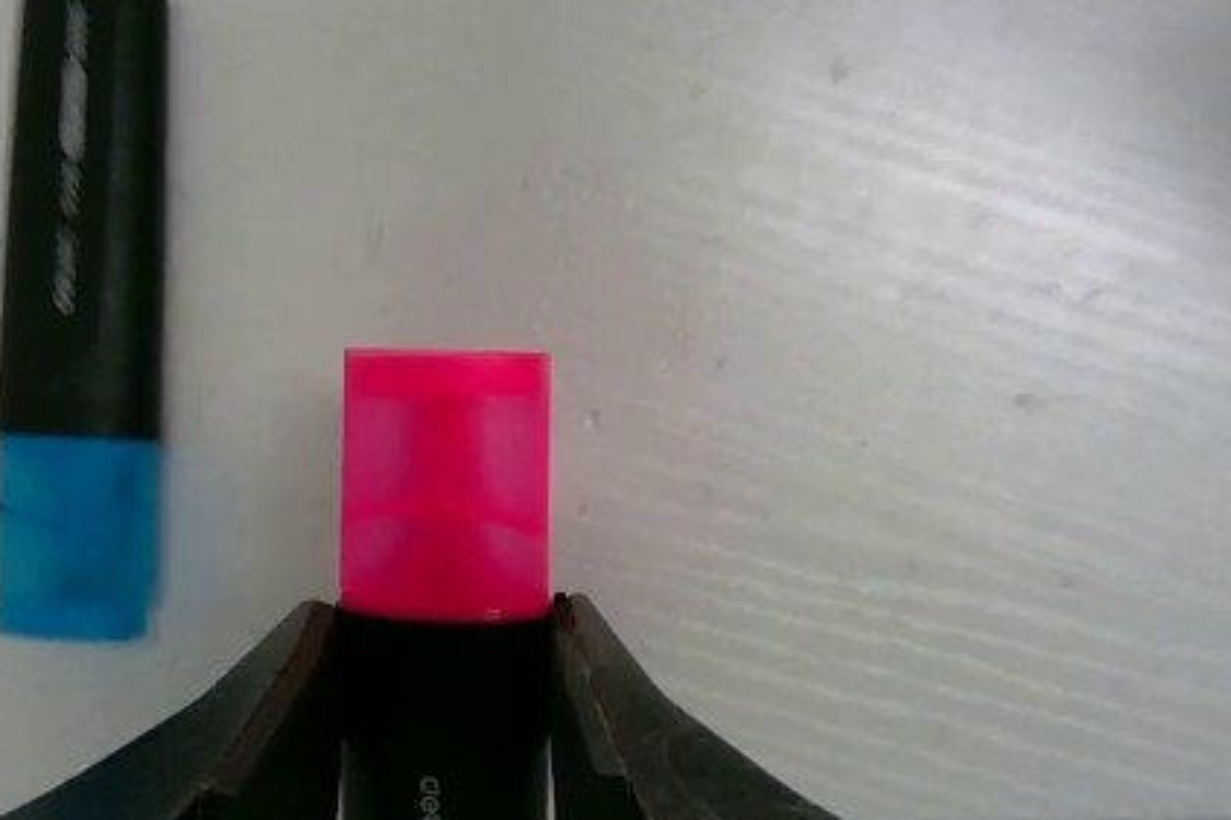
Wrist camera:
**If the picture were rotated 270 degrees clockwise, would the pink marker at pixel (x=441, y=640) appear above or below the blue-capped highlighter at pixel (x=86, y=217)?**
Above

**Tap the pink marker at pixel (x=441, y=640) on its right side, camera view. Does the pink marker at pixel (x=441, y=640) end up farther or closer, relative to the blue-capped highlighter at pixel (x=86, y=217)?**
Closer

